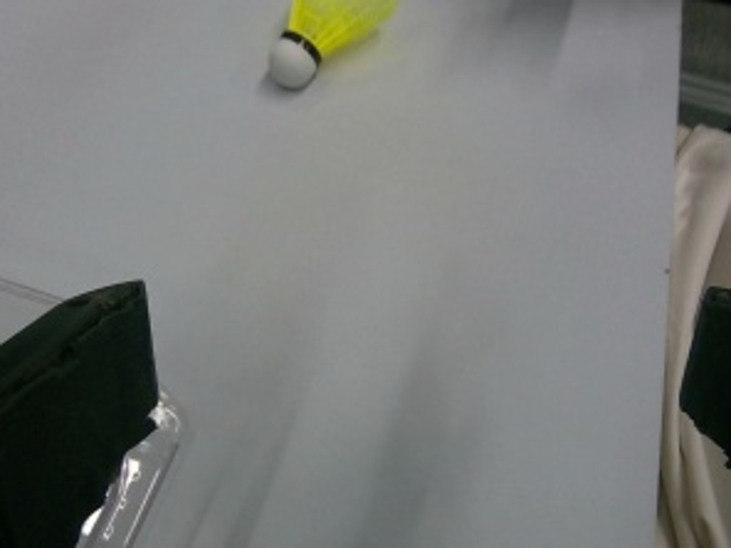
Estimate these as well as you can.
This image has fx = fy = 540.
Prompt: So how much further back is the point at (663,277) than the point at (482,465), then (cm)? Reply in plain English.
Response: Just about 4.7 cm.

Prompt: What's the camera depth reading for the shuttlecock at (332,18) (cm)? Reply in plain English.
Response: Around 30.5 cm.

Prompt: What's the camera depth reading for the point at (129,171) (cm)? Reply in plain English.
Response: Maybe 28.1 cm.

Prompt: How far does the camera sit from the point at (161,181) (cm)? Reply in plain English.
Response: Roughly 27.9 cm from the viewpoint.

Prompt: What's the depth to the point at (248,536) (cm)? Reply in plain English.
Response: The camera is 19.4 cm from the point at (248,536).

Prompt: closest to cam between the point at (228,250) and the point at (722,85)? Reply in plain English.
Response: The point at (228,250) is closest.

Prompt: How much is the distance from the shuttlecock at (332,18) to the point at (228,250) (cm)? Reply in plain English.
Response: About 14.9 cm.

Prompt: what's the real distance the point at (248,536) to the point at (722,85)
I need it in cm. Reply in plain English.
Response: I'd say 158.8 cm.

